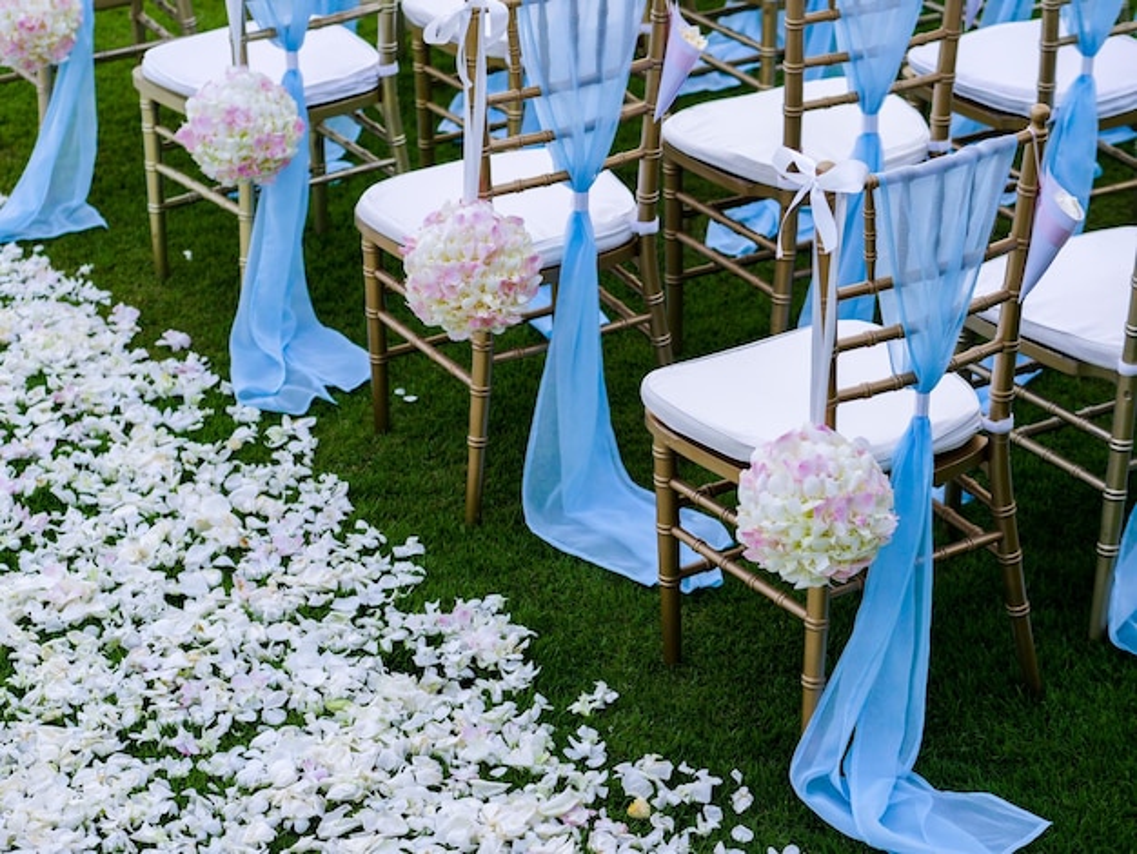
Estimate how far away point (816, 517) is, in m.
2.578
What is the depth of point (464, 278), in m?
3.291
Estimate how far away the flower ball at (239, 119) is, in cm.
397.7
